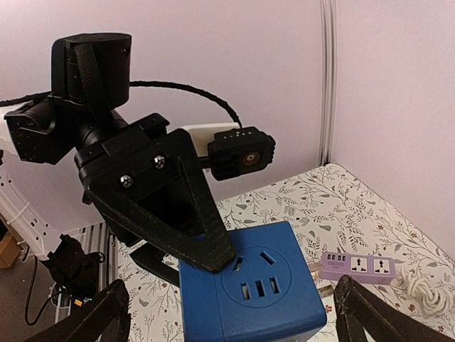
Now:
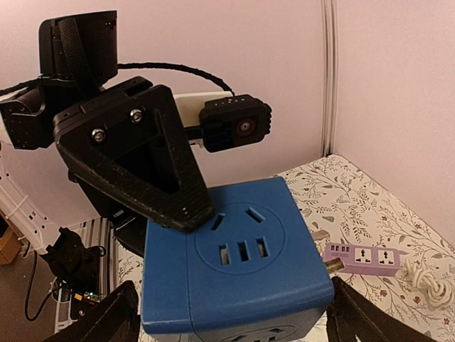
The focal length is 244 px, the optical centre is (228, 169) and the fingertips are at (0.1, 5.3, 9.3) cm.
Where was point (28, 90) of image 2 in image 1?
[34, 103]
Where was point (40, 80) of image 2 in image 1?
[51, 98]
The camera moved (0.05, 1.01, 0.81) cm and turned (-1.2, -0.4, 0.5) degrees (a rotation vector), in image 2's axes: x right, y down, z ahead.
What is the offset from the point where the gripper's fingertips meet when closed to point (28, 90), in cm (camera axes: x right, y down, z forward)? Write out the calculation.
Match in image 1: (34, 103)
Lens distortion: too large to triangulate
Depth by eye ≈ 17.7 cm
Right of the camera ≈ -20.1 cm
Down from the camera ≈ -8.0 cm
From the fingertips = (right, down, depth) − fingertips = (-20.1, -8.0, 17.7) − (0.1, 5.3, 9.3) = (-20.2, -13.3, 8.4) cm
Would the fingertips close on that exact spot? no
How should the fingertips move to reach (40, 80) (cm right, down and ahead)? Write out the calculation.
Match in image 1: (51, 98)
Lens distortion: too large to triangulate
Depth by eye ≈ 15.9 cm
Right of the camera ≈ -16.6 cm
Down from the camera ≈ -7.9 cm
From the fingertips = (right, down, depth) − fingertips = (-16.6, -7.9, 15.9) − (0.1, 5.3, 9.3) = (-16.7, -13.2, 6.6) cm
Would the fingertips close on that exact spot? no
